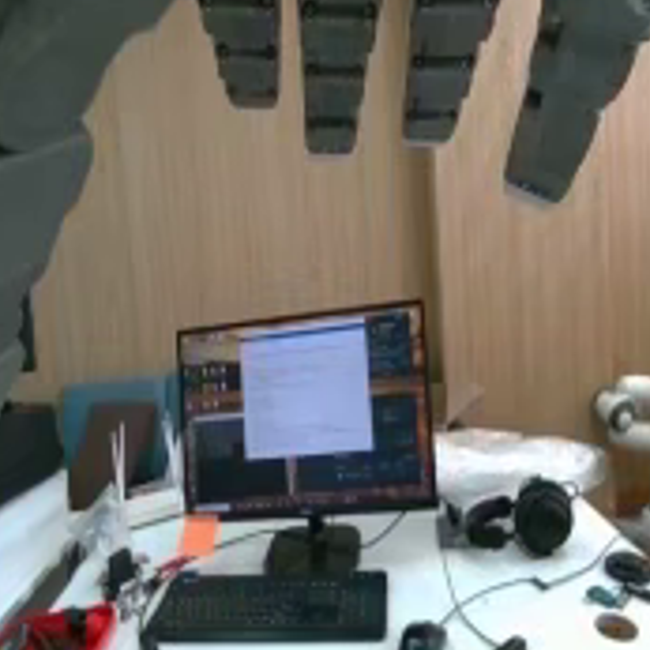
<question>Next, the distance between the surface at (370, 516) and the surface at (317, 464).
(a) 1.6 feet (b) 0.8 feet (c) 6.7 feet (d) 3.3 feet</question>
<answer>b</answer>
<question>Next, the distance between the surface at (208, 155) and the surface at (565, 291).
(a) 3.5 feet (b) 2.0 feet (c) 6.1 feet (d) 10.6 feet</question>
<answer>c</answer>
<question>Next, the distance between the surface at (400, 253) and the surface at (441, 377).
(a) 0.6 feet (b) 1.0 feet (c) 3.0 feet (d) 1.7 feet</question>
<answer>d</answer>
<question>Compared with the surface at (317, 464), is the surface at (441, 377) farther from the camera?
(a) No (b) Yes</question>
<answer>b</answer>
